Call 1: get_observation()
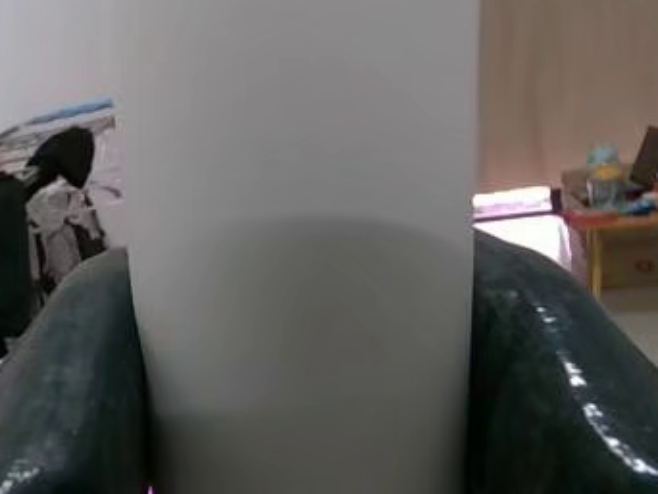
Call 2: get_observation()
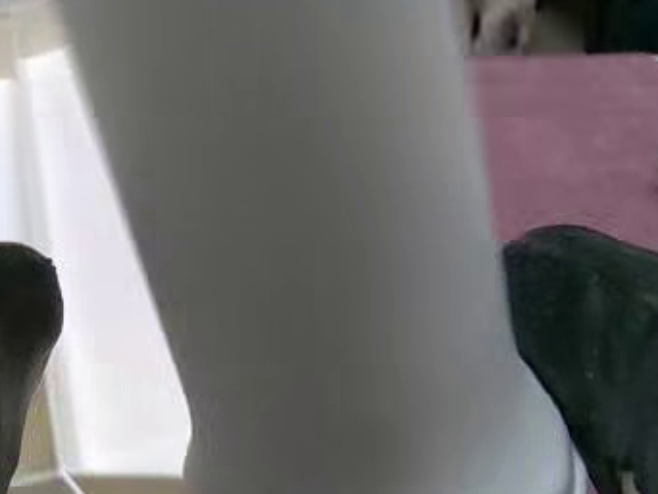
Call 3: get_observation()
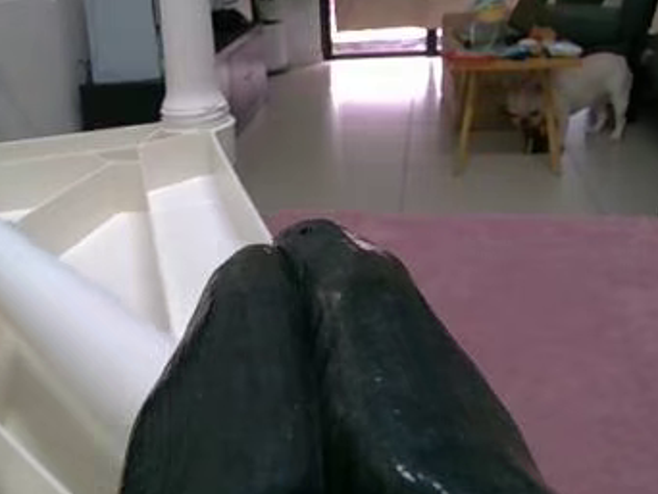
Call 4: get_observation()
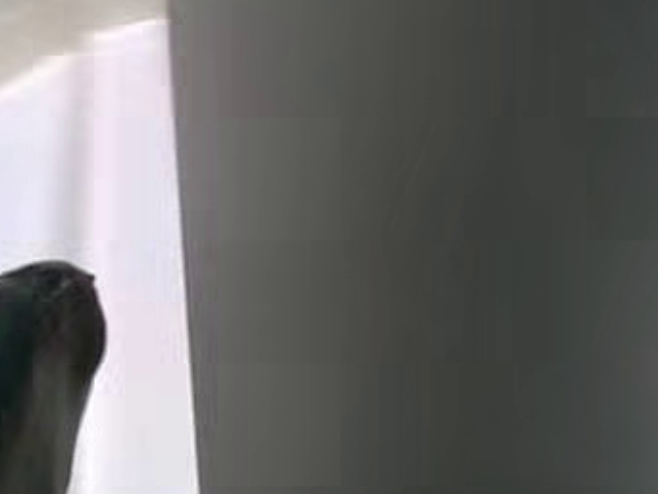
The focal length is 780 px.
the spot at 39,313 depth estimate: 7.8 cm
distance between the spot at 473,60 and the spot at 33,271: 6.0 cm
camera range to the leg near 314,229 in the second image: 6.4 cm
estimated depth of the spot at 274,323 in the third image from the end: 6.8 cm
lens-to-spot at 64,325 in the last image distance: 8.2 cm
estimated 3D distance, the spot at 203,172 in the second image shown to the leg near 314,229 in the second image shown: 1.0 cm
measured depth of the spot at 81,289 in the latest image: 9.1 cm
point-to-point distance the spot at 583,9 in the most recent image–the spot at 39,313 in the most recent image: 5.8 cm
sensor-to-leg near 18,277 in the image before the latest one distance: 25.4 cm
